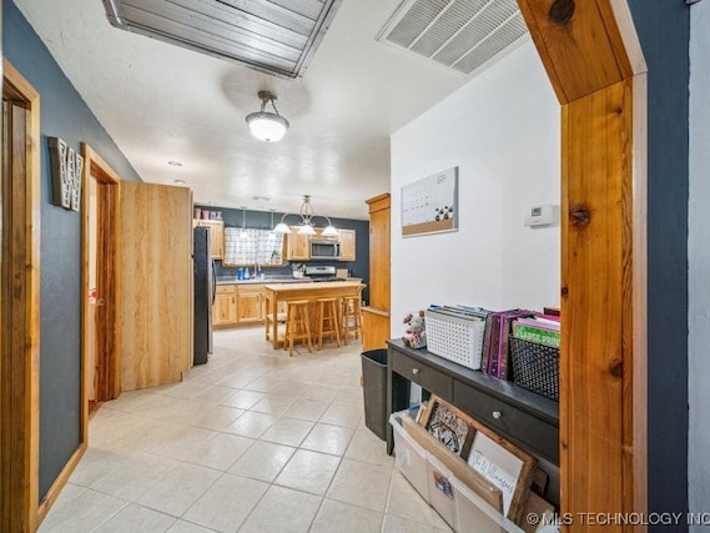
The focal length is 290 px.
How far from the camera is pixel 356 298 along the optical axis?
4.78 meters

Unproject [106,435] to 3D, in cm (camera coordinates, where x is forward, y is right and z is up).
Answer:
(211, -182, -124)

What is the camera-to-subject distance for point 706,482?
3.07 feet

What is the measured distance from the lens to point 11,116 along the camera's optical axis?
1.26m

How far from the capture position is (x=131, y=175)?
3.50 metres

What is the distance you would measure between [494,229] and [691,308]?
2.73ft

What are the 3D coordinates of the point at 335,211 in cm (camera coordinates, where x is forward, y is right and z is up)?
(656, -45, 124)

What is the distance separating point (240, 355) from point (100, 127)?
2.94 meters

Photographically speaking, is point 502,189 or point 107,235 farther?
point 107,235

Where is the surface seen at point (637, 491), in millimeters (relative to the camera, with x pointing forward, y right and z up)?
(679, 658, -524)

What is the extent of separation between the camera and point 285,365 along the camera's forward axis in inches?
144

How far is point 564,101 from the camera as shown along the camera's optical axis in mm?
787

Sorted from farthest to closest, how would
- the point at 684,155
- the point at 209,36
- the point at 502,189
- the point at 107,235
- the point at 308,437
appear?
1. the point at 107,235
2. the point at 308,437
3. the point at 502,189
4. the point at 209,36
5. the point at 684,155

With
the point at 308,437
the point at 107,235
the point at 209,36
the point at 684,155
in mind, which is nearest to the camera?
the point at 684,155

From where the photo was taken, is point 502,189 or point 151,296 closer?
point 502,189

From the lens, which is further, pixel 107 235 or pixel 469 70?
pixel 107 235

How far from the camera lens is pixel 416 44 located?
4.86ft

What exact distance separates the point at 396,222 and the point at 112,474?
8.28 feet

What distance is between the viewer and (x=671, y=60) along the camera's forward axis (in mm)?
881

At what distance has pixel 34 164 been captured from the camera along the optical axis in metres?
1.31

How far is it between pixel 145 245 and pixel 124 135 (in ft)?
3.30

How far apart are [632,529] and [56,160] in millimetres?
2623

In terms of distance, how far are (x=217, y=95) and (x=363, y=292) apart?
20.0 ft
